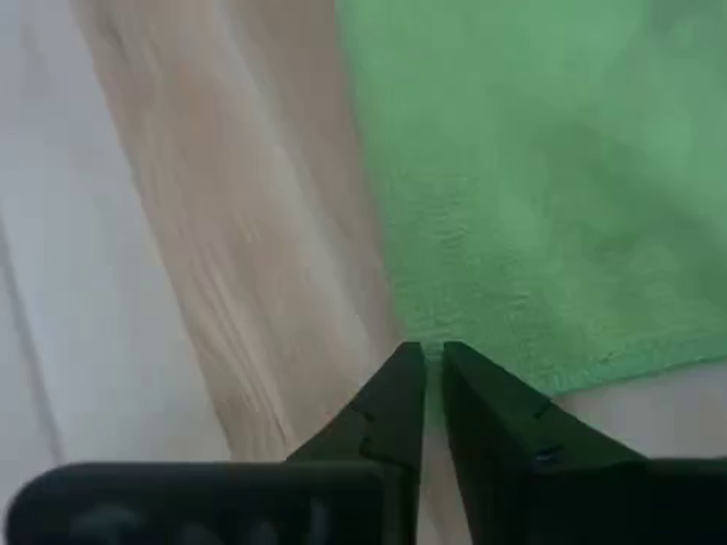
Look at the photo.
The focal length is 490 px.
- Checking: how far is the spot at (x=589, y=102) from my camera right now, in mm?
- It's 119 mm away.
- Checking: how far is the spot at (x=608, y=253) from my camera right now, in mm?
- It's 110 mm away.
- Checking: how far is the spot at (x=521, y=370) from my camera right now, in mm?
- It's 109 mm away.
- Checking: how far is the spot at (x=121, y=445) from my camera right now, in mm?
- It's 132 mm away.
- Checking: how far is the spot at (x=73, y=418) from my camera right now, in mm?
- It's 137 mm away.
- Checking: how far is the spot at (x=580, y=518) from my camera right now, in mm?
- It's 55 mm away.
